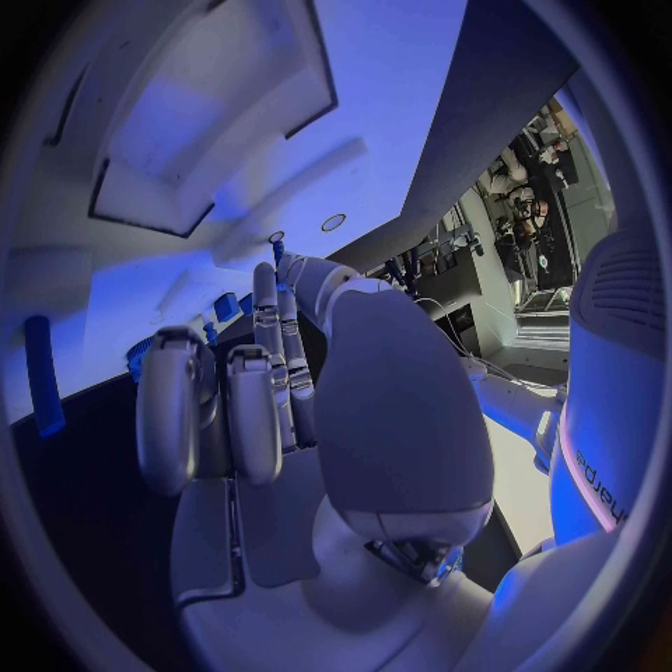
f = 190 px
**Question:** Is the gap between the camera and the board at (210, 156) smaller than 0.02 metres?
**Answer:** no

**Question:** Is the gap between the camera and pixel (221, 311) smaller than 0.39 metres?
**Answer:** yes

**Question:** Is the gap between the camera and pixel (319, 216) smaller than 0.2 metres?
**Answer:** yes

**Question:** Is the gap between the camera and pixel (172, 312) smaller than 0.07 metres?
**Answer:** no

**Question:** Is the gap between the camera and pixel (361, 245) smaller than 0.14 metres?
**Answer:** no

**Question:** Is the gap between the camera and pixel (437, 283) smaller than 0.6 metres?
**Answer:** no

